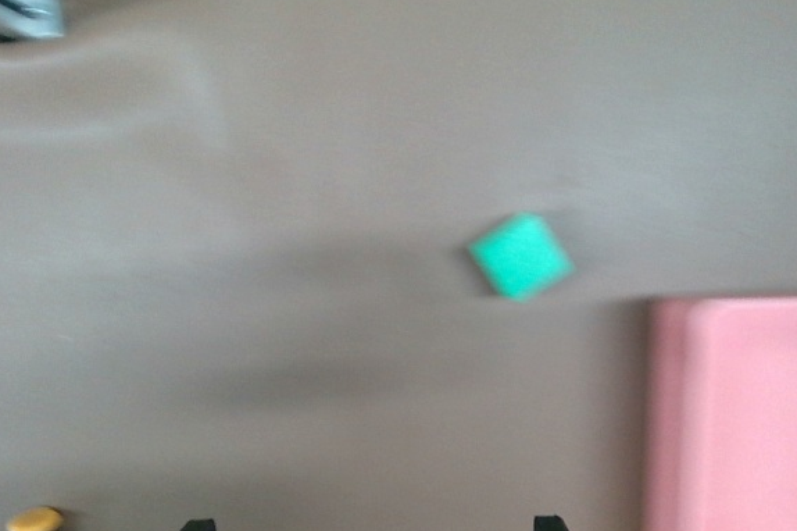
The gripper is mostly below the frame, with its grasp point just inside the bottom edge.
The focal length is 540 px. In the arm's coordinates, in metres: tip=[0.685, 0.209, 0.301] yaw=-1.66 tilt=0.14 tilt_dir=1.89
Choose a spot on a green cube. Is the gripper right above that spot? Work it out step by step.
Green cube: at (521, 256)
Spot straight below the gripper: (439, 339)
Offset right in the image ≈ 0.063 m
Offset up in the image ≈ 0.072 m
Image right, in the arm's axes = (cos(yaw), sin(yaw)) = (cos(-1.66), sin(-1.66)) = (-0.089, -0.996)
Image up, in the arm's axes = (-sin(yaw), cos(yaw)) = (0.996, -0.089)
Move = offset right × image right + offset up × image up = 0.063 × (-0.089, -0.996) + 0.072 × (0.996, -0.089) = (0.066, -0.069) m
New position = tip + move = (0.685, 0.209) + (0.066, -0.069) = (0.751, 0.140) m
Distance to move = √(0.066² + (-0.069)²) = 0.095 m
Lined up (within 0.02 m)? 0.095 ≥ 0.02, so no
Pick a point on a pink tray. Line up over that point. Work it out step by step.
Pink tray: at (749, 496)
Spot straight below the gripper: (439, 339)
Offset right in the image ≈ 0.265 m
Offset up in the image ≈ -0.137 m
Image right, in the arm's axes = (cos(yaw), sin(yaw)) = (cos(-1.66), sin(-1.66)) = (-0.089, -0.996)
Image up, in the arm's axes = (-sin(yaw), cos(yaw)) = (0.996, -0.089)
Move = offset right × image right + offset up × image up = 0.265 × (-0.089, -0.996) + (-0.137) × (0.996, -0.089) = (-0.160, -0.252) m
New position = tip + move = (0.685, 0.209) + (-0.160, -0.252) = (0.525, -0.043) m
Distance to move = √((-0.160)² + (-0.252)²) = 0.299 m
Already lined up (within 0.02 m)? 0.299 ≥ 0.02, so no
